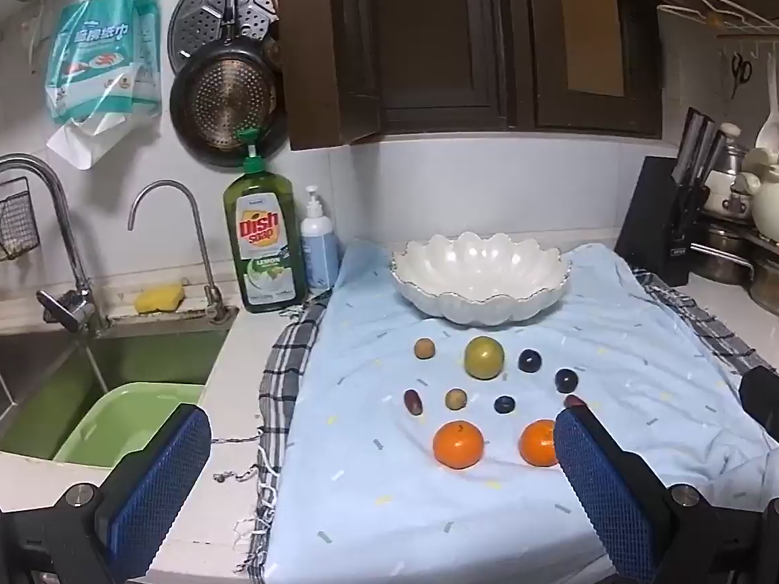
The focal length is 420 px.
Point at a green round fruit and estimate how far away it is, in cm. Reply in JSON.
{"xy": [482, 361], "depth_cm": 45.9}
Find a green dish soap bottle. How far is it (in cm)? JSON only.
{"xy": [260, 208], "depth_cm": 60.6}
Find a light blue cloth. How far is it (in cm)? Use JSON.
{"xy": [388, 545], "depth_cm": 27.9}
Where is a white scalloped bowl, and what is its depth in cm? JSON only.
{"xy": [471, 282], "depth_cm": 70.5}
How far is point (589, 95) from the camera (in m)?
0.742
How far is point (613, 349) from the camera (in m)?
0.491
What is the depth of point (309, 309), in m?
0.648
